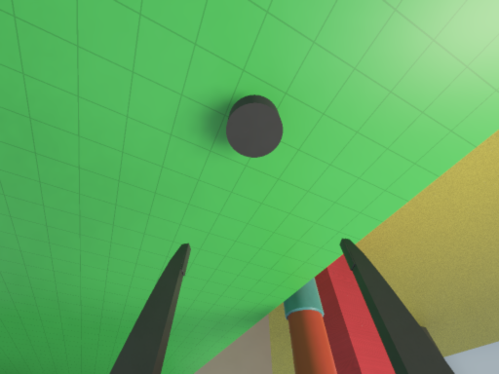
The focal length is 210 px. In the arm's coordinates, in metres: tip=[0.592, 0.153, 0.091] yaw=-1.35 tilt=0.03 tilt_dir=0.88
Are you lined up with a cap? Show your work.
Cap: at (253, 127)
Spot straight below the gripper: (258, 153)
Offset right in the image: about -0.006 m
Offset up in the image: about 0.043 m
Image right, in the arm's axes = (cos(yaw), sin(yaw)) = (cos(-1.35), sin(-1.35)) = (0.219, -0.976)
Image up, in the arm's axes = (-sin(yaw), cos(yaw)) = (0.976, 0.219)
Move = offset right * image right + offset up * image up = -0.006 * (0.219, -0.976) + 0.043 * (0.976, 0.219) = (0.041, 0.015) m
New position = tip + move = (0.592, 0.153) + (0.041, 0.015) = (0.633, 0.168) m
Distance to move = sqrt(0.041^2 + 0.015^2) = 0.044 m
Lined up (within 0.02 m)? 0.044 >= 0.02, so no
